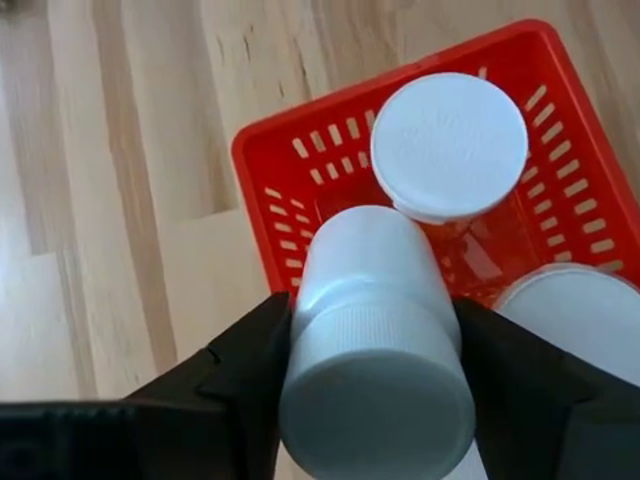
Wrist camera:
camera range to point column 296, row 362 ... 7.8 cm
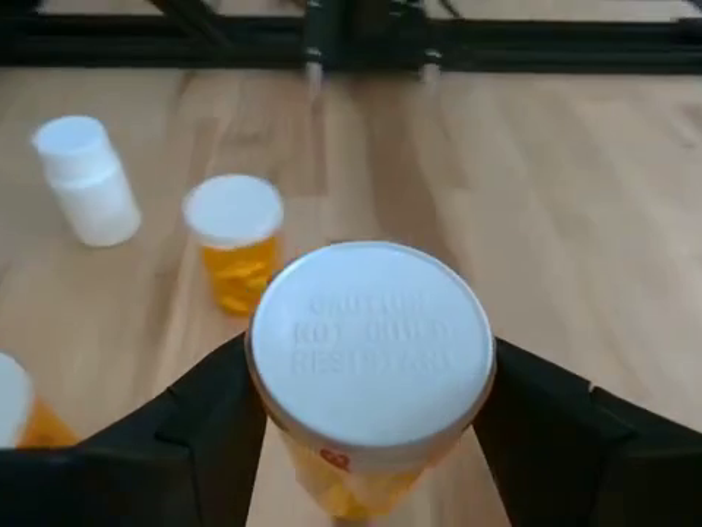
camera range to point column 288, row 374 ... 8.5 cm
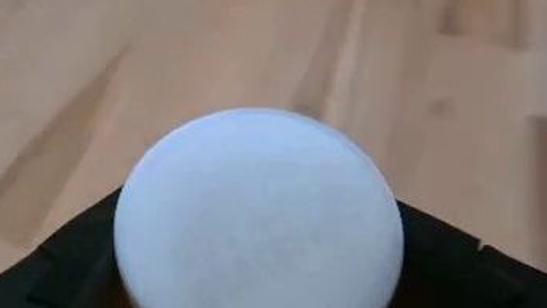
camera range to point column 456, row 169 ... 22.4 cm
